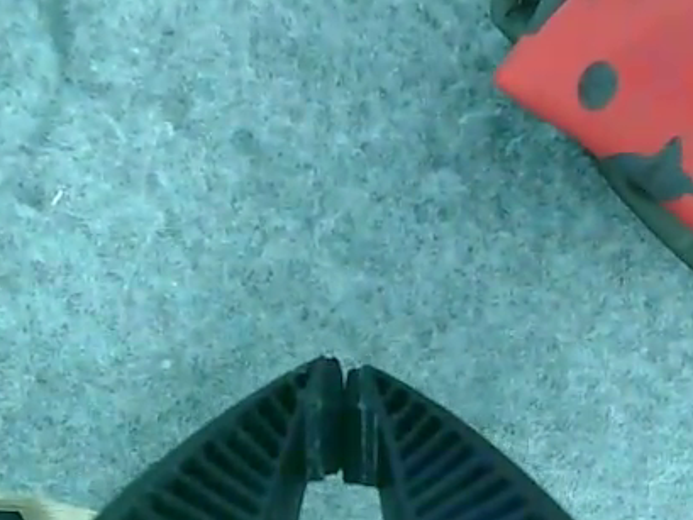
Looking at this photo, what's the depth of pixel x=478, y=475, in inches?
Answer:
About 4.1 inches from the camera.
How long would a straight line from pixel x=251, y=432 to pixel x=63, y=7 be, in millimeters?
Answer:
Straight line: 124 millimeters.
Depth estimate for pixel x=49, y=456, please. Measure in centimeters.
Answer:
Around 21.1 centimeters.
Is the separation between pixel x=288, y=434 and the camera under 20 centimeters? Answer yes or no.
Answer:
Yes.
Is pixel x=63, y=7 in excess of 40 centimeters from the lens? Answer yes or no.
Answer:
No.
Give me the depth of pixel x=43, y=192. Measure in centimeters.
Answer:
Roughly 19.7 centimeters from the viewpoint.
